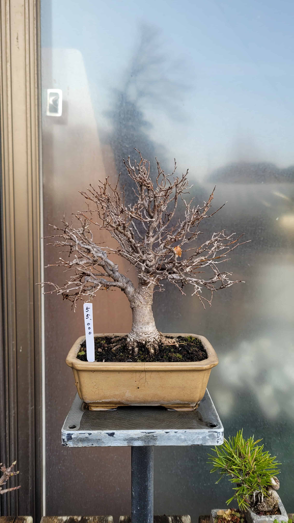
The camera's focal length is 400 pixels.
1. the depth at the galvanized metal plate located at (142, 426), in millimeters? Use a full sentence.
The estimated depth of the galvanized metal plate located at (142, 426) from the camera is 649 millimeters.
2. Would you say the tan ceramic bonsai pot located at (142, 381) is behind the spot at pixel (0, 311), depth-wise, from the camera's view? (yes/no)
No.
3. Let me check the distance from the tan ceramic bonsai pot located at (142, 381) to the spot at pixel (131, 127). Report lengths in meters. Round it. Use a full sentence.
Measured in 3D, the distance from the tan ceramic bonsai pot located at (142, 381) to the spot at pixel (131, 127) is 0.63 meters.
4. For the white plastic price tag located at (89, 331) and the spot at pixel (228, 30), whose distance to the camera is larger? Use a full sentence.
Between the white plastic price tag located at (89, 331) and the spot at pixel (228, 30), the greater distance from the camera belongs to the spot at pixel (228, 30).
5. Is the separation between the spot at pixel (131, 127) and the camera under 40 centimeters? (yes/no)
No.
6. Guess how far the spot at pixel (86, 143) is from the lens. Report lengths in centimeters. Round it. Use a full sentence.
Measured from the camera, the spot at pixel (86, 143) is 100 centimeters away.
